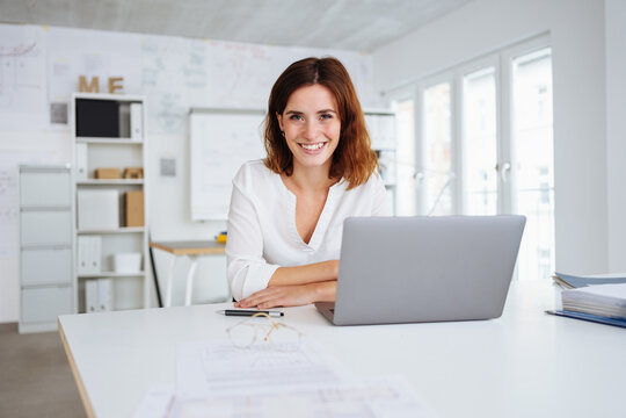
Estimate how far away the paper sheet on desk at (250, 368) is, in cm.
74.6
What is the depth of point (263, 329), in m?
0.96
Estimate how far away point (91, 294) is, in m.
4.46
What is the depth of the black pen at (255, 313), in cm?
114.2
